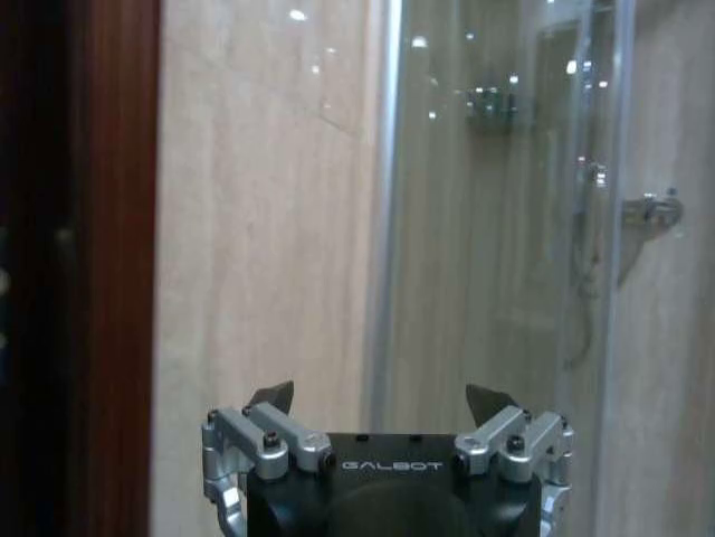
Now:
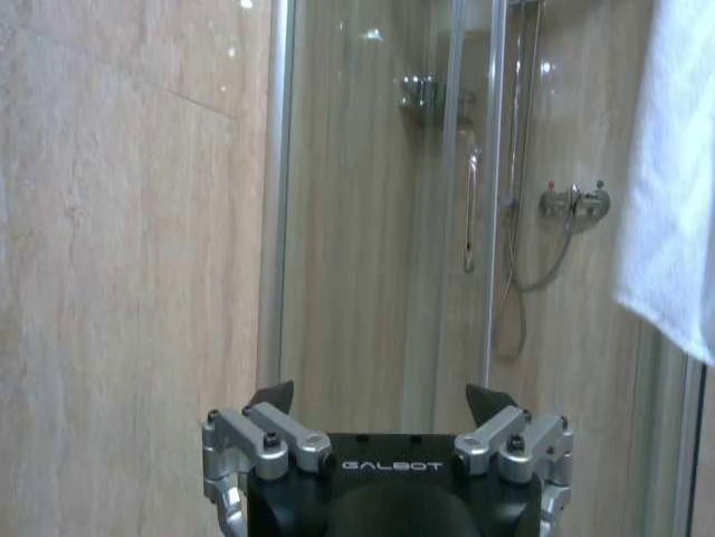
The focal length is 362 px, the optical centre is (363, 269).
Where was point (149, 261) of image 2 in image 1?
[297, 271]
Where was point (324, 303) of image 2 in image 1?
[437, 310]
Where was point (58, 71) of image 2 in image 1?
[247, 103]
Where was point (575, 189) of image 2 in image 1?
[647, 197]
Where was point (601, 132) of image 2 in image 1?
[672, 140]
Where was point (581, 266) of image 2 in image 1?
[651, 273]
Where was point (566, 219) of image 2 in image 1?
[638, 227]
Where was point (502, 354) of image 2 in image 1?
[566, 358]
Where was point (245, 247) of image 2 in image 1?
[359, 257]
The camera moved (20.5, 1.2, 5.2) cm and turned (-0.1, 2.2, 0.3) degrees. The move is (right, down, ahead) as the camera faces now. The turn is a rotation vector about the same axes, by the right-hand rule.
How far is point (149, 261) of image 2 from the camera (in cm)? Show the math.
In image 1: (297, 271)
Lens distortion: small
Without the rotation = (297, 271) rotated by (0.1, -2.2, -0.3) degrees = (283, 271)
Parallax in x = 283 - 149 = 134 px
Pixels from centre = 283 - 363 = -80 px
Depth = (focal length * move right - pixels from centre * move ahead) / parallax = (362 * 20.5 - (-80) * 5.2) / 134 = (7421 - (-416)) / 134 = 7837 / 134 = 58.5 cm
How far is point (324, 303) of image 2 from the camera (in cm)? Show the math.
In image 1: (437, 310)
Lens distortion: small, but non-square pixels can throw off triangulation
Estimated depth ~ 72.2 cm
